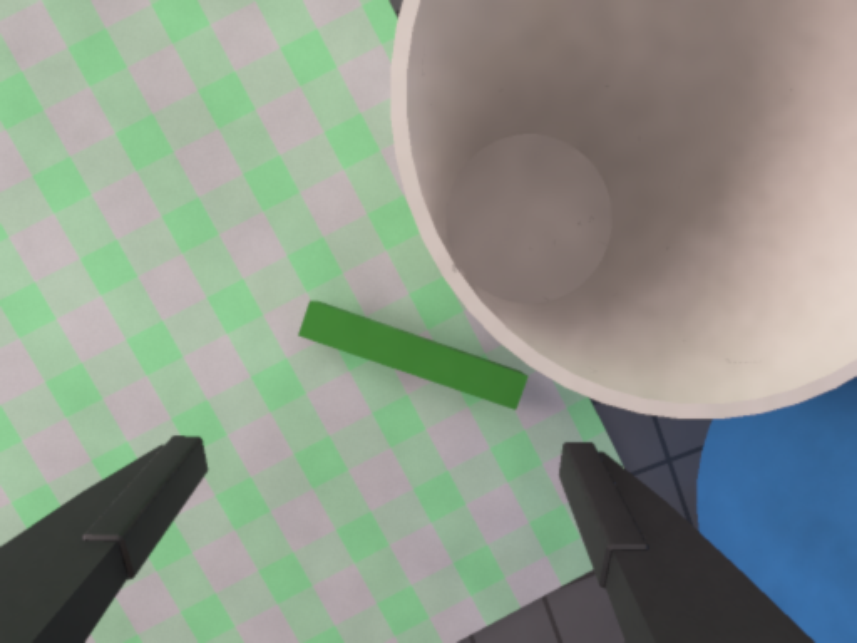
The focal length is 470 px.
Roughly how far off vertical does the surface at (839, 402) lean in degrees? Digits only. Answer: 0
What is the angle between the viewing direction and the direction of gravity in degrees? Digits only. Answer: 4
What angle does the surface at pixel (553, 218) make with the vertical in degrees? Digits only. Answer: 90
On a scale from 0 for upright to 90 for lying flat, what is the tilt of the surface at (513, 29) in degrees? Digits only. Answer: 7
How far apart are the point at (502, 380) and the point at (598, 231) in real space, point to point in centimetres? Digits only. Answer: 5.4
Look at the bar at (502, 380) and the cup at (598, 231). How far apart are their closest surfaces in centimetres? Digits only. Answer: 1.7
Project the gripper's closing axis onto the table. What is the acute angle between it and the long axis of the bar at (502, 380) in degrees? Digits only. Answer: 19
